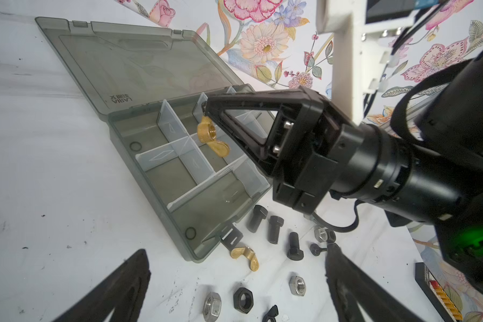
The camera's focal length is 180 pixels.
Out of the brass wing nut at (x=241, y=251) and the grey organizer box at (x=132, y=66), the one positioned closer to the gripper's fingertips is the brass wing nut.
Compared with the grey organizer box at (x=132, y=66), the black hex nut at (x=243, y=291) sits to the right in the photo.
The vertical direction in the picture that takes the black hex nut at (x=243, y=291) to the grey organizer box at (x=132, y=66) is up.
